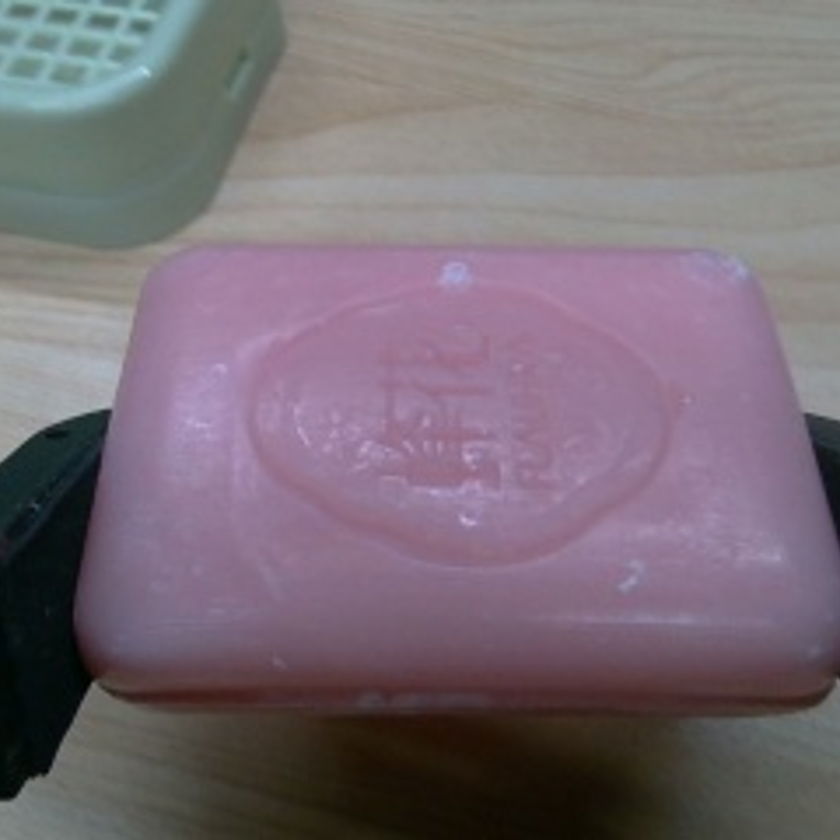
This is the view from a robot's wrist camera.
**Confirm or deny: the pink soap bar is wider than 120 mm. Yes or no?**
No

**Any idea how far the pink soap bar at (460, 491) is from the pale green soap dish at (36, 117)? Reply in plain English.**
It comes to 109 mm.

**Before I go further, how long is the pink soap bar? Reply in plain English.**
I'd guess 72 mm.

**Of the pale green soap dish and the pink soap bar, which is a longer way from the camera? Reply in plain English.**
The pale green soap dish is the more distant one.

